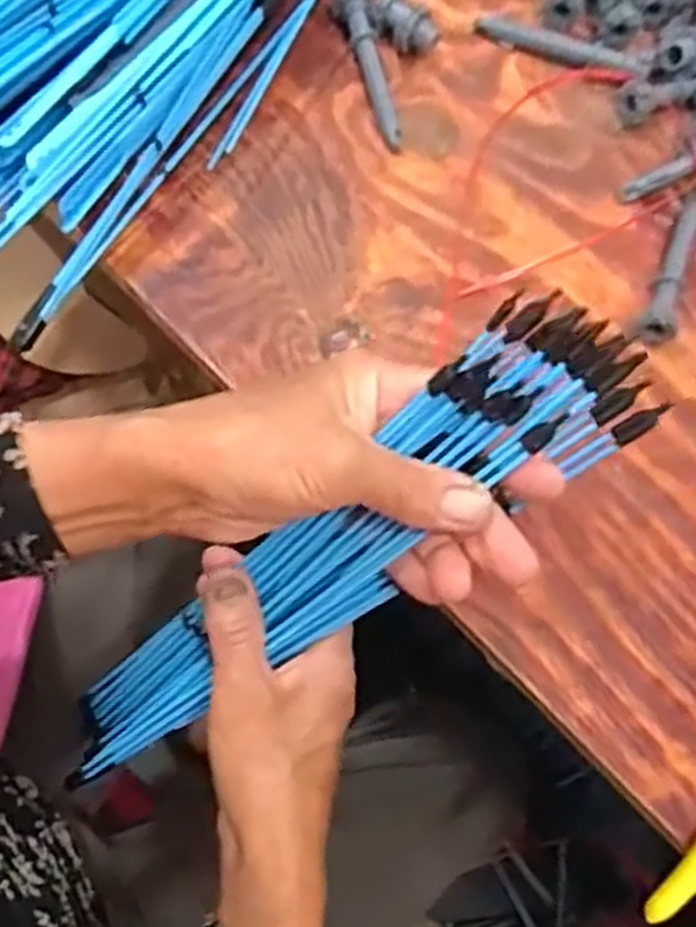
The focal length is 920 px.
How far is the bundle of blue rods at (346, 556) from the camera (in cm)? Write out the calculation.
Edges: (84, 711), (641, 347)
Physical size: about 29.6 cm
Apparent size = sqrt((641 - 84)^2 + (711 - 347)^2) = 665 px
Distance from the camera = focal length * physical size / apparent size = 920 * 29.6 / 665 = 41.0 cm
